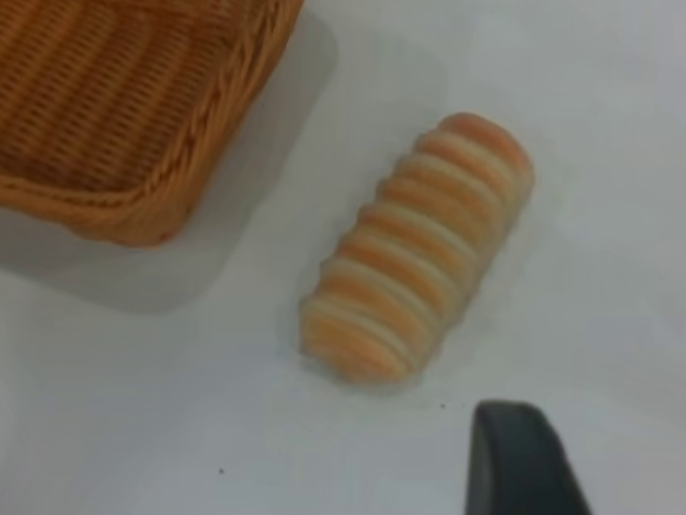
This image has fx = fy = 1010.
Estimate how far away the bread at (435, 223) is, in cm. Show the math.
Real size ≈ 14.1 cm
Endpoints: (336, 370), (501, 128)
Size in the image = √((501 - 336)² + (370 - 128)²) = 293 px
Depth = focal length · real size / size in the image = 1010 · 14.1 / 293 = 48.6 cm
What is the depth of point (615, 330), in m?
0.47
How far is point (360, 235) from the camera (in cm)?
46.1
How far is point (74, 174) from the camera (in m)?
0.53
